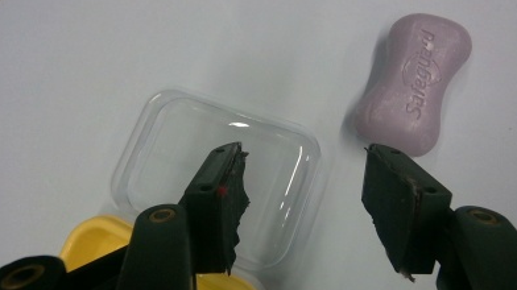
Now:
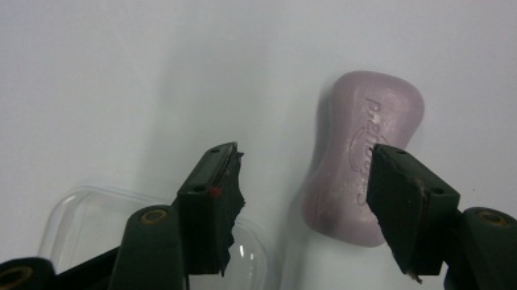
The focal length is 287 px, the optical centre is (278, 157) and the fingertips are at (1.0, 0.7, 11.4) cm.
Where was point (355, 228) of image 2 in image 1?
[404, 131]
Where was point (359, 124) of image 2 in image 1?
[414, 49]
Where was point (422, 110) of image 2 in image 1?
[470, 46]
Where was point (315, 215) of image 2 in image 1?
[369, 119]
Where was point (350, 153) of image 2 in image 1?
[404, 72]
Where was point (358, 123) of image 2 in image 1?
[413, 48]
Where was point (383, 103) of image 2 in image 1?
[436, 34]
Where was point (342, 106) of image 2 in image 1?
[399, 37]
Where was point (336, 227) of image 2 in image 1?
[387, 128]
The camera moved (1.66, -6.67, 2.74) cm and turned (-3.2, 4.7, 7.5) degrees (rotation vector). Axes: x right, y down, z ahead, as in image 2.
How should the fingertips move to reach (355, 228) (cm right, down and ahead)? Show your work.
Same point in image 1: (404, 131)
Lens distortion: small
With the camera's turn undone = (404, 131) rotated by (3.2, -4.7, -7.5) degrees = (372, 101)
Shift in y = 101 - 228 = -127 px
Pixels from centre = 101 - 157 = -56 px
Depth = (focal length · move down - pixels from centre · move ahead) / shift = (287 · (-6.67) - (-56) · 2.74) / (-127) = (-1914.29 - (-153.44)) / (-127) = -1760.85 / (-127) = 13.9 cm
Right of the camera = (x - centre x) · depth / focal length = (355 - 278) · 13.9 / 287 = 3.7 cm
Down from the camera = (y - centre y) · depth / focal length = (228 - 157) · 13.9 / 287 = 3.4 cm
Offset = (right, down, depth) - fingertips = (3.7, 3.4, 13.9) - (1.0, 0.7, 11.4) = (2.7, 2.7, 2.5) cm
Between the fingers? no
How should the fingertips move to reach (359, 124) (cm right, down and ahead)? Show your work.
Same point in image 1: (414, 49)
Lens distortion: small
With the camera's turn undone = (414, 49) rotated by (3.2, -4.7, -7.5) degrees = (373, 19)
Shift in y = 19 - 124 = -105 px
Pixels from centre = 19 - 157 = -138 px
Depth = (focal length · move down - pixels from centre · move ahead) / shift = (287 · (-6.67) - (-138) · 2.74) / (-105) = (-1914.29 - (-378.12)) / (-105) = -1536.17 / (-105) = 14.6 cm
Right of the camera = (x - centre x) · depth / focal length = (359 - 278) · 14.6 / 287 = 4.1 cm
Down from the camera = (y - centre y) · depth / focal length = (124 - 157) · 14.6 / 287 = -1.7 cm
Offset = (right, down, depth) - fingertips = (4.1, -1.7, 14.6) - (1.0, 0.7, 11.4) = (3.1, -2.4, 3.2) cm
Between the fingers? no
